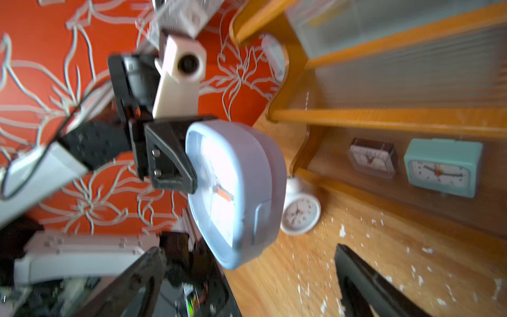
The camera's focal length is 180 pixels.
Horizontal centring requires the teal clock at 442,162 to move toward the left.
If the robot picked up the teal clock at 442,162, it would carry it to the white round clock at 301,206 by moving it to the left in the frame.
the depth move for the white round clock at 301,206 to reach the teal clock at 442,162, relative to the camera, is closer
